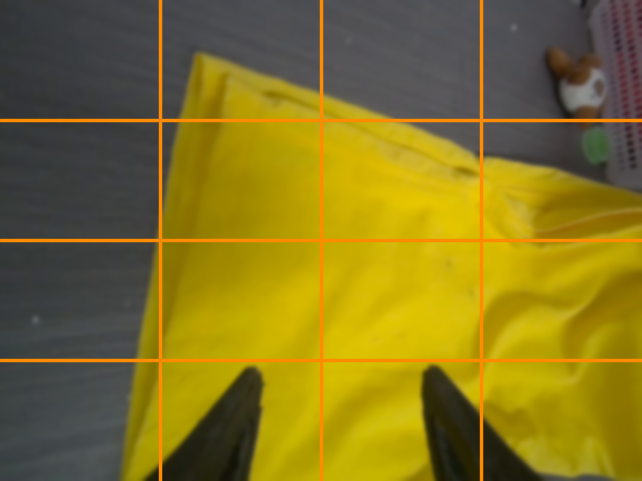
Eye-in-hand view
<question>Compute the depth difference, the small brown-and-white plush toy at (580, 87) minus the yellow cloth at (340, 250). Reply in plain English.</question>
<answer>The small brown-and-white plush toy at (580, 87) is farther by 124 mm.</answer>
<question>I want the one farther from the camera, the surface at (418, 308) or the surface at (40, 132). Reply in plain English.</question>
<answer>It would be the surface at (418, 308).</answer>
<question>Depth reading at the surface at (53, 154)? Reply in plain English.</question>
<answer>Estimated at 150 mm.</answer>
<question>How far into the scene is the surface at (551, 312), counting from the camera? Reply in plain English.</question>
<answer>I'd estimate 257 mm.</answer>
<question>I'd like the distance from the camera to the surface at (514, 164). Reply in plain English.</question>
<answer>The camera is 270 mm from the surface at (514, 164).</answer>
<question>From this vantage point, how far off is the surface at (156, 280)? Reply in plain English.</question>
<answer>Estimated at 164 mm.</answer>
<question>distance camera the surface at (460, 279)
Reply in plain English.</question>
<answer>It's about 238 mm away.</answer>
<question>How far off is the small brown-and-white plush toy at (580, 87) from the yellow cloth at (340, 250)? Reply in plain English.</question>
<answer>~392 mm</answer>
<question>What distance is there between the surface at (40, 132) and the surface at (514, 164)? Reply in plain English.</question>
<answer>About 372 mm.</answer>
